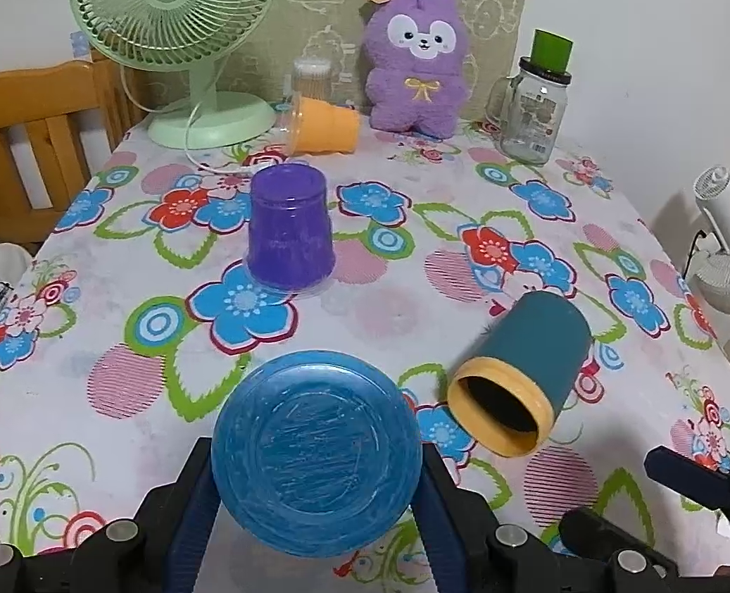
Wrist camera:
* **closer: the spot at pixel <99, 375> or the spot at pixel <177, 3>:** spot at pixel <99, 375>
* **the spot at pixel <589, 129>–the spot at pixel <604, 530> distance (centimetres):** 74.2
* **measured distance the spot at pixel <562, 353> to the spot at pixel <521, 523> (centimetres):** 10.4
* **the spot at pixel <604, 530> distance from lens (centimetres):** 12.4
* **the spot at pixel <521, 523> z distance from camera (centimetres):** 21.8
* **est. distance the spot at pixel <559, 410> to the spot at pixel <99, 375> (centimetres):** 29.5
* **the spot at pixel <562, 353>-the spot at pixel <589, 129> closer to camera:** spot at pixel <562, 353>
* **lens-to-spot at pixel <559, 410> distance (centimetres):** 22.9
